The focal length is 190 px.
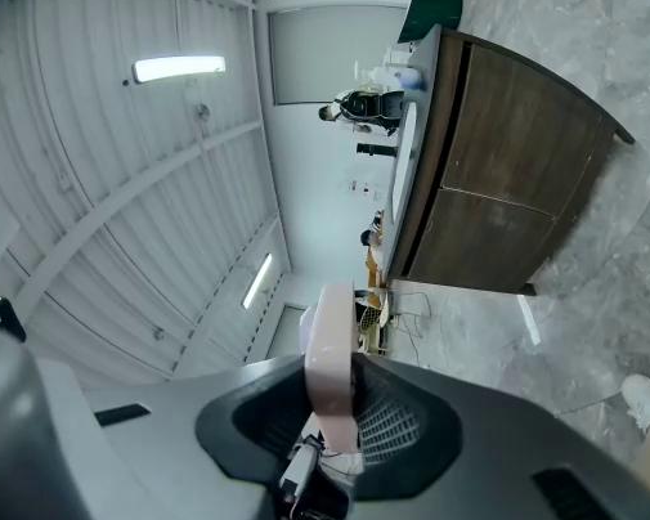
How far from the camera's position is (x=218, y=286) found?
2.887m

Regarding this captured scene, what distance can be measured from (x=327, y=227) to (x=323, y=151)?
1.682 meters

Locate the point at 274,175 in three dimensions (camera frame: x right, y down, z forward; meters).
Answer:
(-1.025, -1.700, 3.712)

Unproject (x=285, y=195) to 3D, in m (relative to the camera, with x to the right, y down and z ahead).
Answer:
(-0.857, -1.383, 4.004)

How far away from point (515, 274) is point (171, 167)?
2.694 meters

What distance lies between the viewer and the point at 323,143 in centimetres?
307.0

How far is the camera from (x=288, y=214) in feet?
14.306

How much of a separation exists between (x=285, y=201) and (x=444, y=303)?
3626mm

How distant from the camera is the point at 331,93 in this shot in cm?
251.3

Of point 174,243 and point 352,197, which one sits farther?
point 352,197

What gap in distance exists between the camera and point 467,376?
1.019 metres

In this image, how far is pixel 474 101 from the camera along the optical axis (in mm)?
310

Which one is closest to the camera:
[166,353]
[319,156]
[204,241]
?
[166,353]

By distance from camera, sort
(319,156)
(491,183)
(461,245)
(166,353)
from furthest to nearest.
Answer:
(319,156) → (166,353) → (461,245) → (491,183)

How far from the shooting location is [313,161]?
132.06 inches

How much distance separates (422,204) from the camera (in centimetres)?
51.7

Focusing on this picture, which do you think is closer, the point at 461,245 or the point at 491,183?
the point at 491,183

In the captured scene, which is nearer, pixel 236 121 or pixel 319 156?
pixel 236 121

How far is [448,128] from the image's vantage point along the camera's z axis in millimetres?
372

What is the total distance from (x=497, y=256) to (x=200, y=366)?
361.4 centimetres

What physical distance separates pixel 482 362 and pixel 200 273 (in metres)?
3.172

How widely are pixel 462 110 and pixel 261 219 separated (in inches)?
158.85

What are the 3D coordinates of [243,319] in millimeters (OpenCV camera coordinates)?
(-1676, 1225, 3771)
